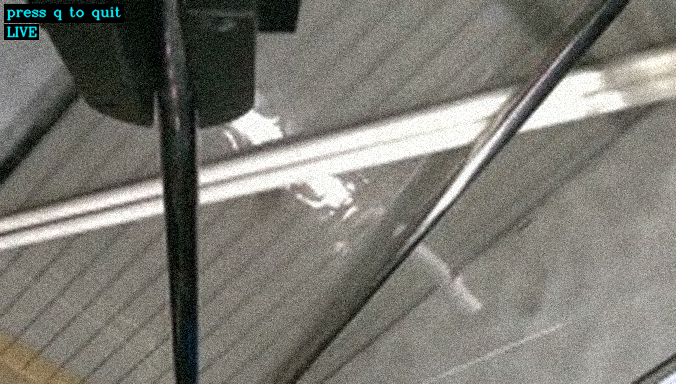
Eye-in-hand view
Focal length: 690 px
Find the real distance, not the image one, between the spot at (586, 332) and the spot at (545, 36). 3.4 inches
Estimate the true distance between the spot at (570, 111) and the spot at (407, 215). 2.4 inches
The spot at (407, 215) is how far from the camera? 9.4 inches
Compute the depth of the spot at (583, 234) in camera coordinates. 8.9 inches
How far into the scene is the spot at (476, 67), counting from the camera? 8.4 inches
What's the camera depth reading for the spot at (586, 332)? 8.1 inches
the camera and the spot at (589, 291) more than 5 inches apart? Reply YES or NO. YES
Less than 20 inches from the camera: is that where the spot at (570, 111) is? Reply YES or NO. YES
